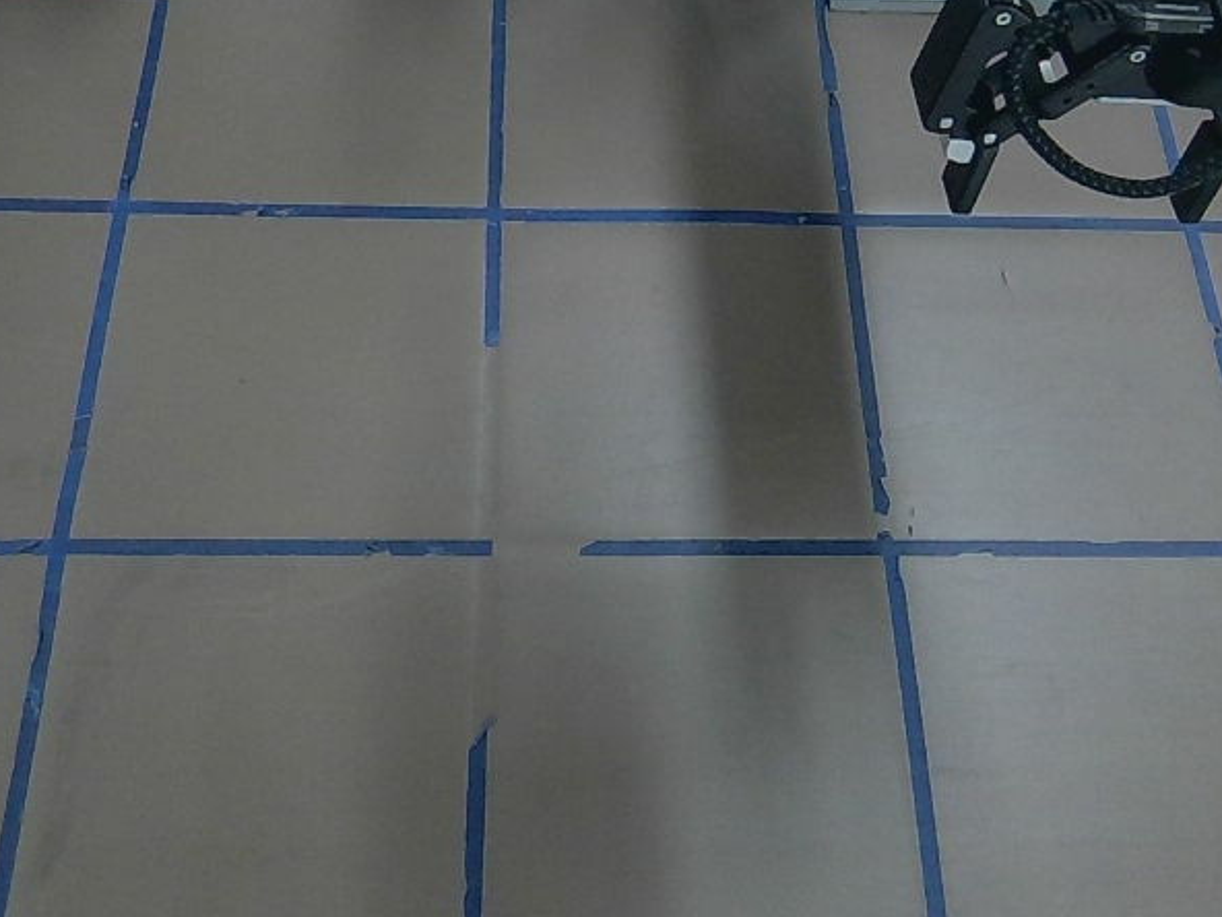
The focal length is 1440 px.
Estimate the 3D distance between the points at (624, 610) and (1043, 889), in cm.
27.0
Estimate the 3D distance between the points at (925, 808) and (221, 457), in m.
0.46
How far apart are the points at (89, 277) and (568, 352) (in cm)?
31.4
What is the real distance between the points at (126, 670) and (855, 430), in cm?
45.4
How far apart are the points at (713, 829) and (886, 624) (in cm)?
15.7
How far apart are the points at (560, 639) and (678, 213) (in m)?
0.31
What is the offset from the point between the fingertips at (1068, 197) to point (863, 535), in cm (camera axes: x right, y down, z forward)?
-2.6, 17.5, 30.2
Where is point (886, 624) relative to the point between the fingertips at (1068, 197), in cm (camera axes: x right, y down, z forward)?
-1.8, 22.3, 27.4
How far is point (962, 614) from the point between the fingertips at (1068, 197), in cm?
35.5
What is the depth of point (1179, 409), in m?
0.92
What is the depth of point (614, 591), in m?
0.84
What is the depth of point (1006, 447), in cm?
89.9
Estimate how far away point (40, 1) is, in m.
1.04
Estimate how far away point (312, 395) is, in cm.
89.8
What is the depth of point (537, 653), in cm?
82.4
